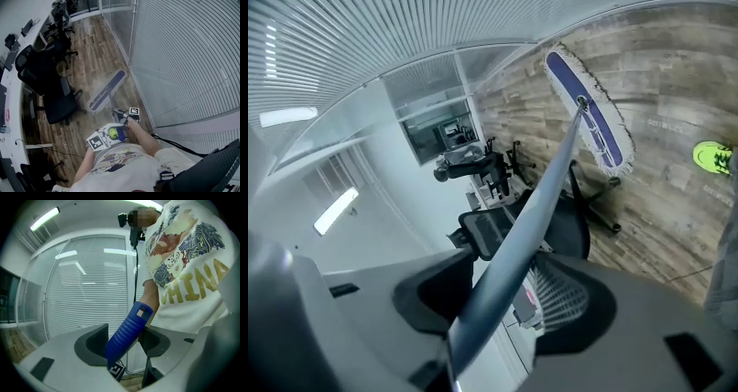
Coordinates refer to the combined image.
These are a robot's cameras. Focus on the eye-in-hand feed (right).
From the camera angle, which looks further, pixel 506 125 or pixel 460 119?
pixel 460 119

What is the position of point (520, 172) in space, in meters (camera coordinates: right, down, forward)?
(0.434, -0.368, 2.135)

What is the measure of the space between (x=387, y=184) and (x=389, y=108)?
2415 mm

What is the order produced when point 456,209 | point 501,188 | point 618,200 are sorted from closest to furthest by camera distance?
point 618,200
point 501,188
point 456,209

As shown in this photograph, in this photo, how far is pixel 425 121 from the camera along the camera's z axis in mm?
3169

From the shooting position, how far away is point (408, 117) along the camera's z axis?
2.862 m

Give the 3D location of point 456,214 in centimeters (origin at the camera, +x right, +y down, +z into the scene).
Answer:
(-115.4, 57.0, 431.0)

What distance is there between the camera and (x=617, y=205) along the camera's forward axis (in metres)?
0.807

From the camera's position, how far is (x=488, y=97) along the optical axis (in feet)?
7.016

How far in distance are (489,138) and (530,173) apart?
5.822 ft

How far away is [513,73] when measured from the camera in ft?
3.940

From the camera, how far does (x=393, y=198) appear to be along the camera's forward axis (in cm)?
334.1

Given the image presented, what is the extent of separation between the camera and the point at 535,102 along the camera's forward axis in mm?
1155

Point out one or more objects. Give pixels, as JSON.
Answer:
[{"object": "pole", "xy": [521, 223]}]

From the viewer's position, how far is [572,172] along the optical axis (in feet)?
3.359

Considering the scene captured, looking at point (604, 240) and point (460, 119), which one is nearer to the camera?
point (604, 240)

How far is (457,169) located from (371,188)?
276.3 cm

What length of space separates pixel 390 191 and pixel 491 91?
3.381 metres
